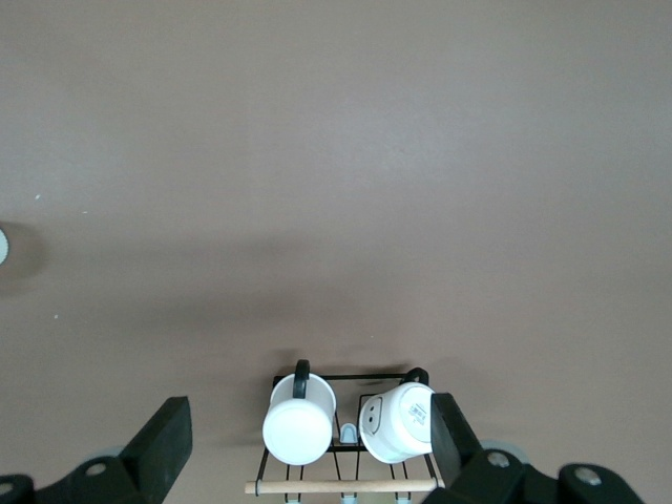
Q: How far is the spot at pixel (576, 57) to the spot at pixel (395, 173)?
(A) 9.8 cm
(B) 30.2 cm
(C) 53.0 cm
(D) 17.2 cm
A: (B) 30.2 cm
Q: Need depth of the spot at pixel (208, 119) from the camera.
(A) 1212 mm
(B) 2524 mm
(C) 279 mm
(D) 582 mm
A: (D) 582 mm
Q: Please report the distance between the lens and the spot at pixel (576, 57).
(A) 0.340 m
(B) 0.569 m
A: (B) 0.569 m
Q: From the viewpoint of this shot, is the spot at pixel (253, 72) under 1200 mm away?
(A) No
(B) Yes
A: (B) Yes
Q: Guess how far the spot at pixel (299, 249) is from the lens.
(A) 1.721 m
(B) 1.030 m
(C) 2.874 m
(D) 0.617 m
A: (D) 0.617 m
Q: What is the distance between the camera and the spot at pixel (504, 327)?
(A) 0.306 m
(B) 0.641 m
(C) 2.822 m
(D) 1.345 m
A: (B) 0.641 m
